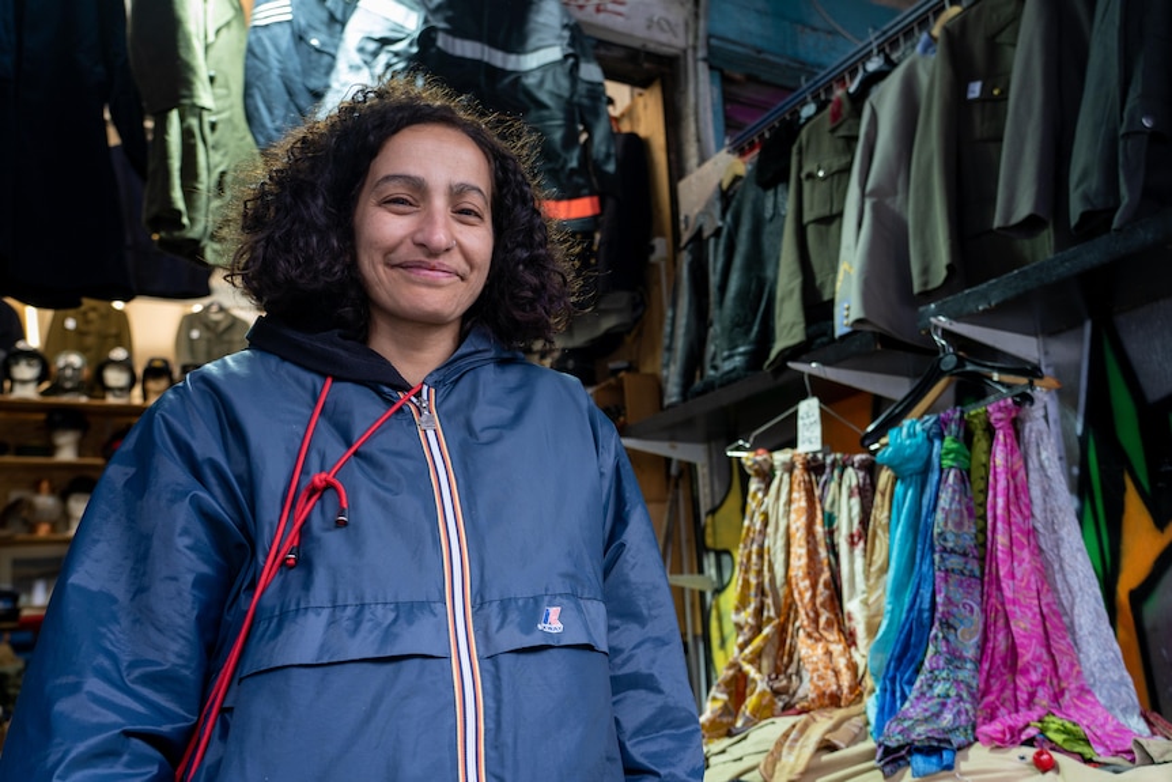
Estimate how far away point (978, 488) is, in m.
2.562
